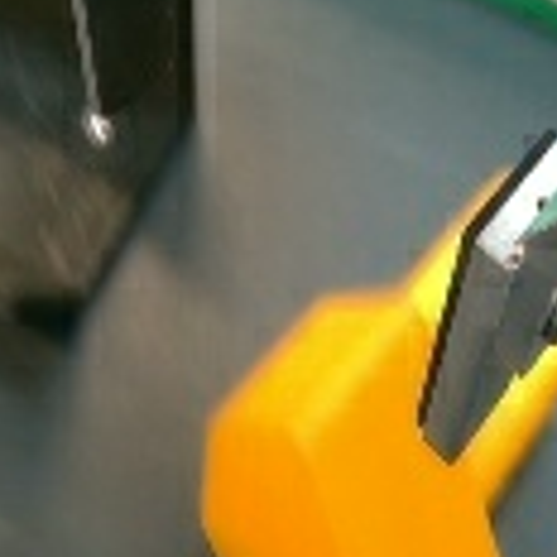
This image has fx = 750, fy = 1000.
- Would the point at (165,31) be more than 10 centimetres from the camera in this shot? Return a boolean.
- true
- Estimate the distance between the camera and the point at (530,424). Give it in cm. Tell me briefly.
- Roughly 20.3 centimetres from the viewpoint.
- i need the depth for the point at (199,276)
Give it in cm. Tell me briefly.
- About 24.9 centimetres.
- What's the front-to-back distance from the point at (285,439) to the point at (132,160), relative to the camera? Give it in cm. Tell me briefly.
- Approximately 11.3 centimetres.
